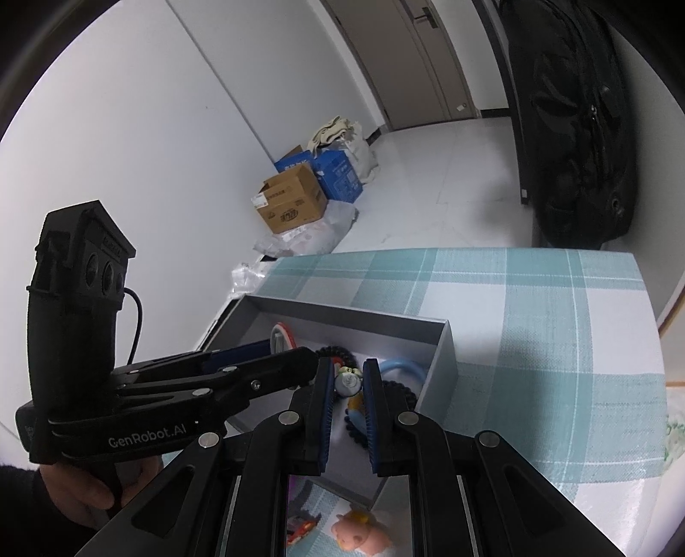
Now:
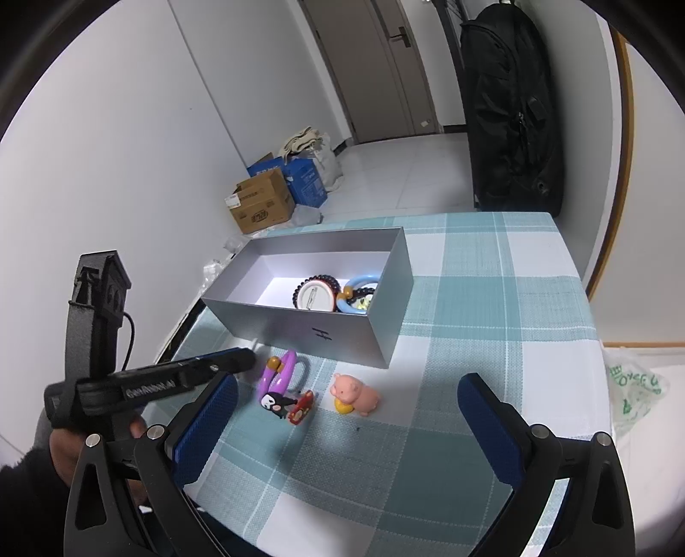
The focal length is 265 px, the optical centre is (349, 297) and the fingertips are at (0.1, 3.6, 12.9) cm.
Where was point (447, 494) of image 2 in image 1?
out of view
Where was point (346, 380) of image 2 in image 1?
[350, 528]
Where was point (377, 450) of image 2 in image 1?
out of view
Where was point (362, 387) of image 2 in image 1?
[369, 533]
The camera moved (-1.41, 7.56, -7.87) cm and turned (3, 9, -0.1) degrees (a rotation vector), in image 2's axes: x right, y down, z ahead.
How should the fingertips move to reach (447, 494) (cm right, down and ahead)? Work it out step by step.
Match in image 1: out of view, so can't triangulate
Estimated depth ≈ 11.6 cm
Right of the camera ≈ 5.8 cm
Down from the camera ≈ 11.6 cm
From the fingertips = (right, down, depth) - fingertips = (5.8, 11.6, 11.6) - (0.1, 3.6, 12.9) = (5.7, 8.0, -1.3) cm
If I closed now, would that point be between the fingertips? no
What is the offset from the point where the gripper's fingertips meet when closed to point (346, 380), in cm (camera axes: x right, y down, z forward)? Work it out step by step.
Match in image 1: (350, 528)
Lens distortion: too large to triangulate
Estimated depth ≈ 17.4 cm
Right of the camera ≈ -0.1 cm
Down from the camera ≈ 5.6 cm
From the fingertips = (right, down, depth) - fingertips = (-0.1, 5.6, 17.4) - (0.1, 3.6, 12.9) = (-0.2, 2.0, 4.5) cm
If I closed now, would that point be between the fingertips? no
